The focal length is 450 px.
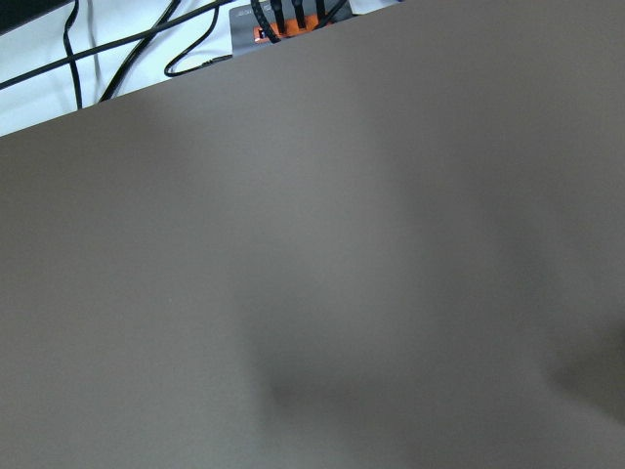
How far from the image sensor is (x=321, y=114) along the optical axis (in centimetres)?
27.5

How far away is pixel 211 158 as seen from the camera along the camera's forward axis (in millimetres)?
274

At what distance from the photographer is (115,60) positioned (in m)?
0.396

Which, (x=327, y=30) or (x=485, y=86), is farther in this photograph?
(x=327, y=30)

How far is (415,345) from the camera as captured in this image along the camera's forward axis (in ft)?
0.742

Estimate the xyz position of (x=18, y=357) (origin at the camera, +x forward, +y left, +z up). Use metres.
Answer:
(0.249, 0.162, -0.066)

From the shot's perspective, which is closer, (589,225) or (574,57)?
(589,225)

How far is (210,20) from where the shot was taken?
392 mm

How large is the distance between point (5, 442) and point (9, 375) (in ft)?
0.111

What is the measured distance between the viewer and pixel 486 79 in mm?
269

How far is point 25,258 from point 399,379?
0.224 m

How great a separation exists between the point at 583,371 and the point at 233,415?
0.555 ft

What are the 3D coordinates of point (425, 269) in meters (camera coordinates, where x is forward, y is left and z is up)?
(0.238, -0.059, -0.017)

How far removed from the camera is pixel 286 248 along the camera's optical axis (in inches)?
9.85

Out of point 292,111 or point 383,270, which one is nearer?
point 383,270

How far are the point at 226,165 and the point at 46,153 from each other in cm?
12.0

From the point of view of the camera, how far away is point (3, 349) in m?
0.251

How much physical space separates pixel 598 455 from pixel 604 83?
199mm

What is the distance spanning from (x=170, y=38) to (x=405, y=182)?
267 millimetres

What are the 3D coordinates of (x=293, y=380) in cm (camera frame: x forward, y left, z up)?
(22.8, 1.0, -7.2)

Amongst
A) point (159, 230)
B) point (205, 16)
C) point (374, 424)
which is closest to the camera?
point (374, 424)

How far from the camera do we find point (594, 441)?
204 millimetres

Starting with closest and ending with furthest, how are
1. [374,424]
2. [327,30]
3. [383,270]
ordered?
[374,424], [383,270], [327,30]
